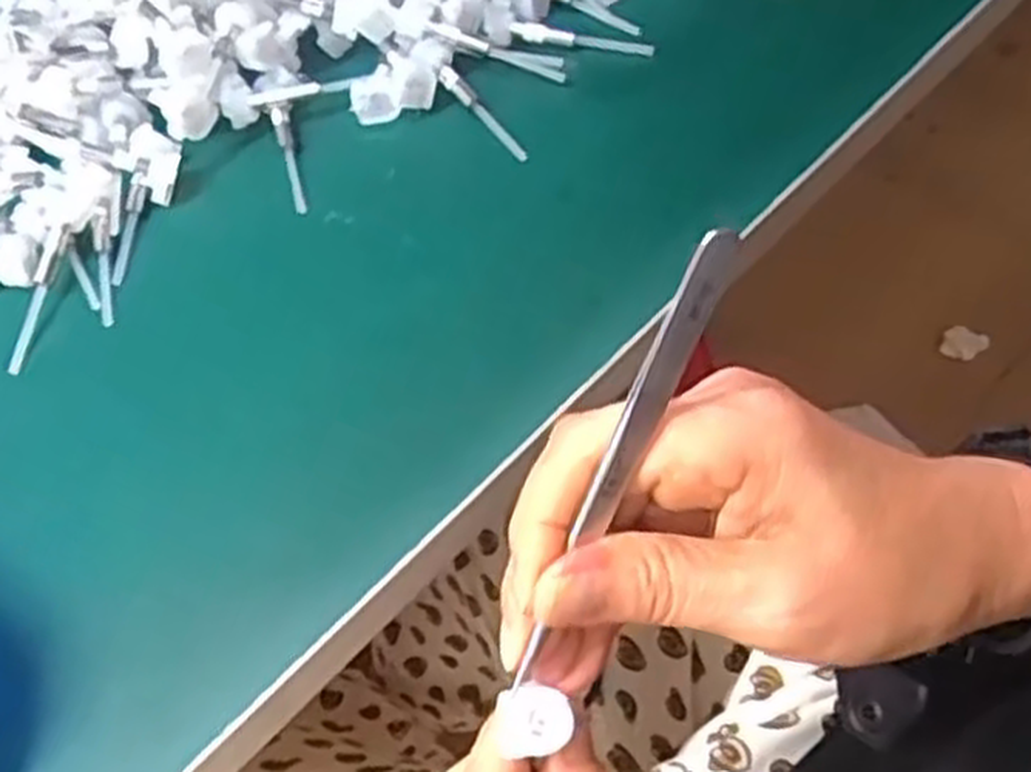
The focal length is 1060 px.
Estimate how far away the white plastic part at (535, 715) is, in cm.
27.1
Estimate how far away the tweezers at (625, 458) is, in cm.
24.7
